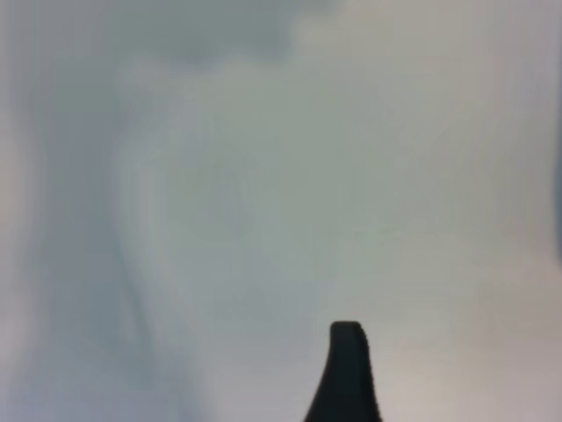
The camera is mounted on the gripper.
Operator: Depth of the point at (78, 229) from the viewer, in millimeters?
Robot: 319 millimeters
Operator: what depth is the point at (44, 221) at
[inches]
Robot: 12.5 inches
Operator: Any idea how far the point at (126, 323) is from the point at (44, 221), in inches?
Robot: 3.6 inches
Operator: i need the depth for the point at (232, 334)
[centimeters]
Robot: 33.4 centimeters
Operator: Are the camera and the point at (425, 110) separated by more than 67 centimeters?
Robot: Nope
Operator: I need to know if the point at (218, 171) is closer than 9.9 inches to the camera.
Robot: Nope
